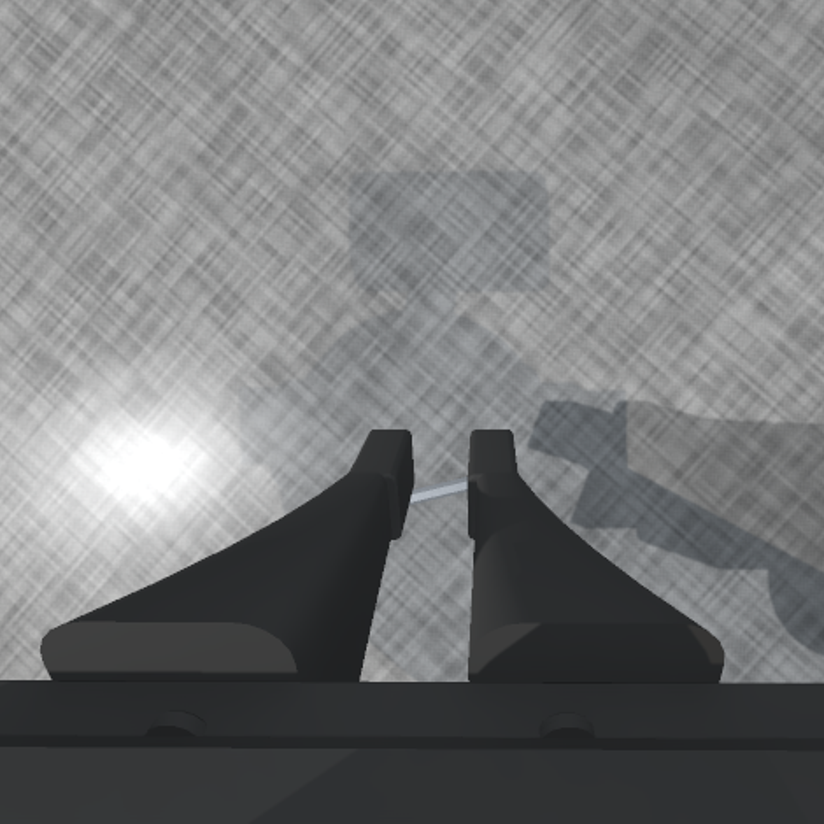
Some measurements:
Q: Estimate the vertical offset, in the tool frame, from the end-effector axis to pixel column 198, row 220.
A: You need 48 mm up.
Q: Is pixel column 377, row 18 less than 100 mm away from the gripper tips or not?
A: no
Q: How big a vertical shift, in the end effector's frame, aims the gripper at pixel column 284, row 500?
A: Jog 35 mm down.
Q: lateral offset of pixel column 284, row 500 from the gripper fingers?
A: Close to 55 mm to the left.
Q: So how far away from us is pixel column 198, row 220 in this picture?
A: I'd say 159 mm.
Q: How far forward is pixel column 284, row 500, measured from the fingertips along where the gripper points?
A: Pixel column 284, row 500: 35 mm.
